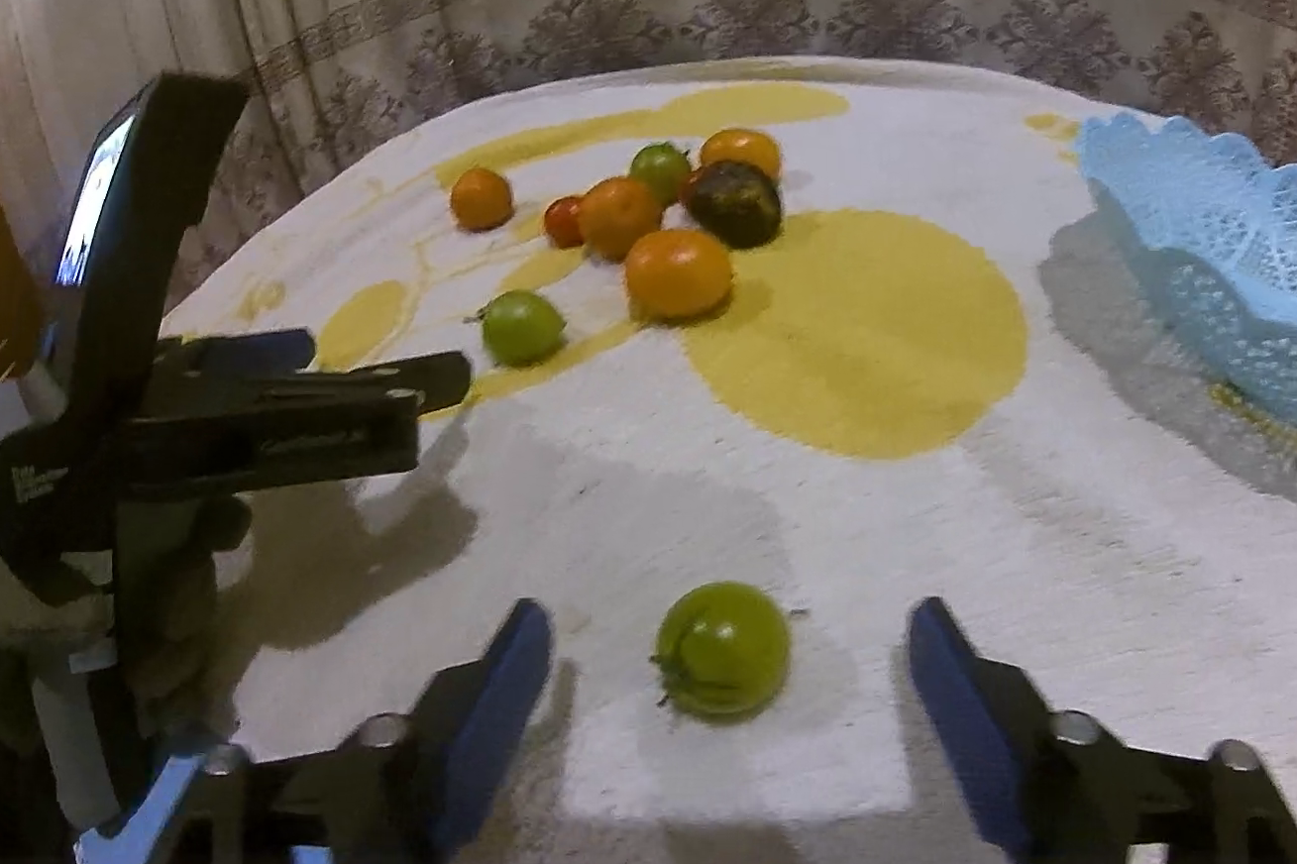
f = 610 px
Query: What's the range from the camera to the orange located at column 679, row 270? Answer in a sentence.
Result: The orange located at column 679, row 270 appears at a camera distance of 21.6cm.
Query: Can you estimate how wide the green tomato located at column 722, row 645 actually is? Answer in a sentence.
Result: The width of the green tomato located at column 722, row 645 is 2.8cm.
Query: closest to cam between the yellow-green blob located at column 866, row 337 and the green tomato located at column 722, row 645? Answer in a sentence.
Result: Checking the yellow-green blob located at column 866, row 337 against the green tomato located at column 722, row 645, the one with less depth is the green tomato.
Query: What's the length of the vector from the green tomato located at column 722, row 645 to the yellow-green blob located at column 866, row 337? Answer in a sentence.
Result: distance from the green tomato located at column 722, row 645 to the yellow-green blob located at column 866, row 337 is roughly 13.1cm
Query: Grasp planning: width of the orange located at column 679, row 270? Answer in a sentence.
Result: A grasp on the orange located at column 679, row 270 requires a jaw opening of about 4.0cm.
